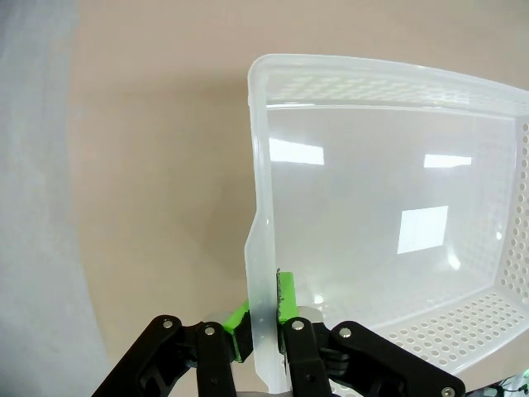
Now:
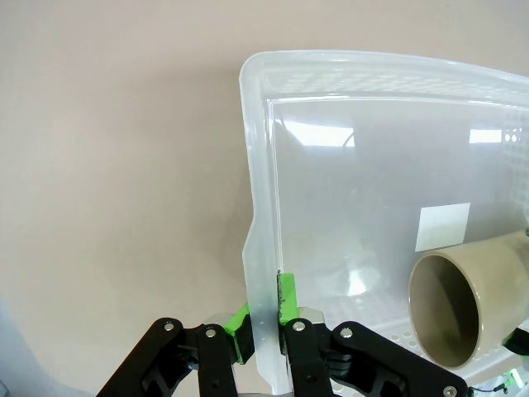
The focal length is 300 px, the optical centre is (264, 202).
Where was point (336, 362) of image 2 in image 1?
on the gripper
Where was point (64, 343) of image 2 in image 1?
hidden
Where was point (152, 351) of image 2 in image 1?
on the gripper
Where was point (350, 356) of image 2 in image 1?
on the gripper
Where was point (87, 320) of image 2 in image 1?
hidden
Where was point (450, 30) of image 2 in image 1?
out of view
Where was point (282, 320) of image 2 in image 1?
on the gripper
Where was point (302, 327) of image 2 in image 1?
on the gripper
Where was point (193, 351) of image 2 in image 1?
on the gripper
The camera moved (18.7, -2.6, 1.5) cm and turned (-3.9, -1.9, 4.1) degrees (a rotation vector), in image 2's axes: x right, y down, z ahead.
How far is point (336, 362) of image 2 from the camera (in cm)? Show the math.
Same point in image 1: it moves with the camera, so can't triangulate
Estimated depth ≈ 9.4 cm
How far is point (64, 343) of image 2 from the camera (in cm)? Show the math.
Same point in image 1: hidden, so can't triangulate
Estimated depth ≈ 29.0 cm
